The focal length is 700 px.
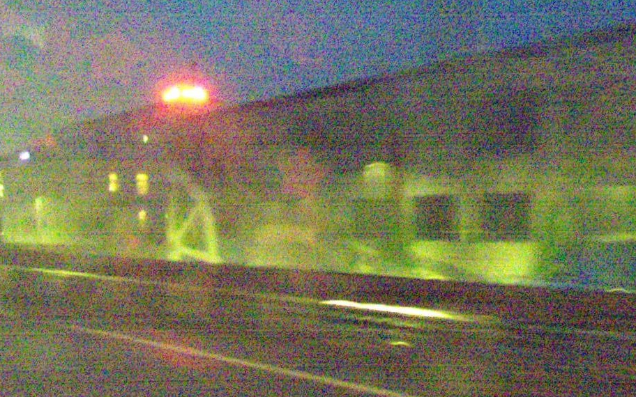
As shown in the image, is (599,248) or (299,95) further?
(299,95)

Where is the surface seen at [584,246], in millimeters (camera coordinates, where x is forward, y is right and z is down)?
(30025, 11664, 2047)

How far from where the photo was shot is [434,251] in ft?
131

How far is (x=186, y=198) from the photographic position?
193 ft

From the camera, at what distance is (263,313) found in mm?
23491

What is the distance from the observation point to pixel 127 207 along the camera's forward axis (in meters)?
70.6

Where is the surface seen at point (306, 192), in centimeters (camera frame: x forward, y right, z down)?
(4798, -76, -37)

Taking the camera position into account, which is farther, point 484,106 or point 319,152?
point 319,152

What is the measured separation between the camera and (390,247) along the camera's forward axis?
42.4m

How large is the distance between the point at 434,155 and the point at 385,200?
4415 millimetres

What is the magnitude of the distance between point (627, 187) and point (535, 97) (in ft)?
21.2

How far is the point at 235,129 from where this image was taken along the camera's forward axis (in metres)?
53.7

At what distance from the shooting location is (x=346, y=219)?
45111 mm

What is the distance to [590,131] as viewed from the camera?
3300 centimetres

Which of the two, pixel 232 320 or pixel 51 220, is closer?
pixel 232 320

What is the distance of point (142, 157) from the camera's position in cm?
7968

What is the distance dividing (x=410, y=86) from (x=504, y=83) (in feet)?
21.2

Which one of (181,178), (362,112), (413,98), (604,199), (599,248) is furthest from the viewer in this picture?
(181,178)

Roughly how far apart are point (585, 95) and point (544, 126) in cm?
258

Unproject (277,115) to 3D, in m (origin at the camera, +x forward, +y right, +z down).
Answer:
(49.95, -2.83, -5.82)

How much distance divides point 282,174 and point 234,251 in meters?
8.14

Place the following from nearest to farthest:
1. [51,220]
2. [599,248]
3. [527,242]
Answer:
[599,248] → [527,242] → [51,220]

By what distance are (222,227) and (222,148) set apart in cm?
607
